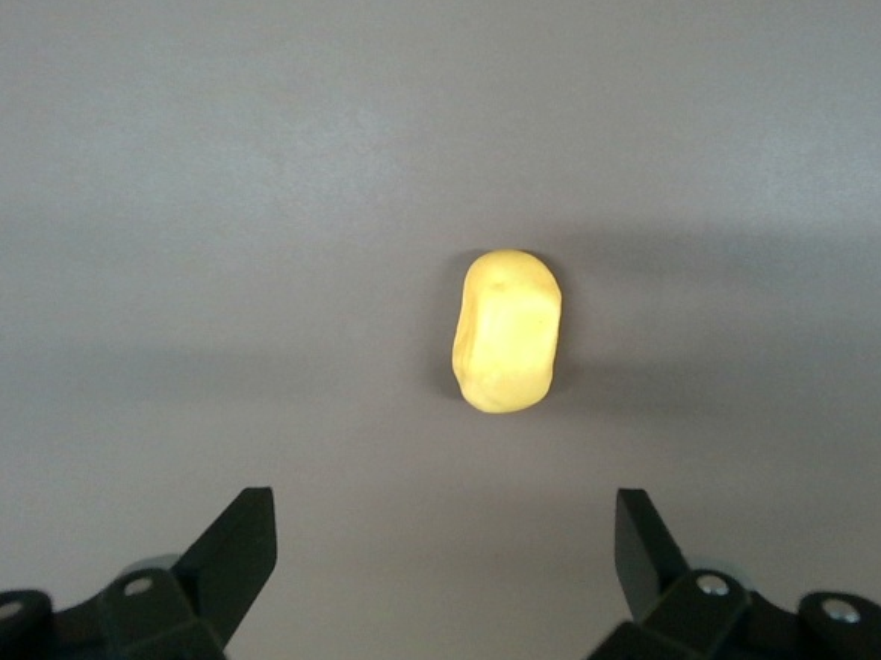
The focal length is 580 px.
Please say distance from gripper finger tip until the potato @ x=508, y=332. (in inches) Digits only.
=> 5.9
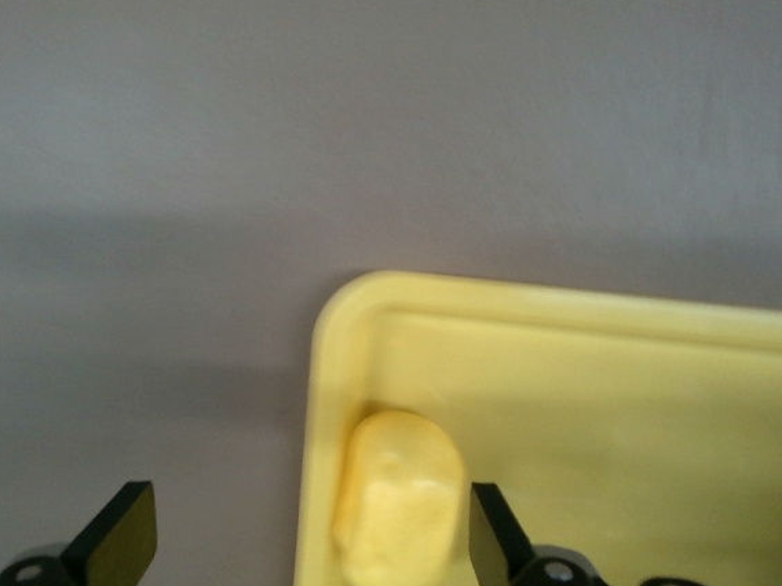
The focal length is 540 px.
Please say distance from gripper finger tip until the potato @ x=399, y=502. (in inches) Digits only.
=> 3.6
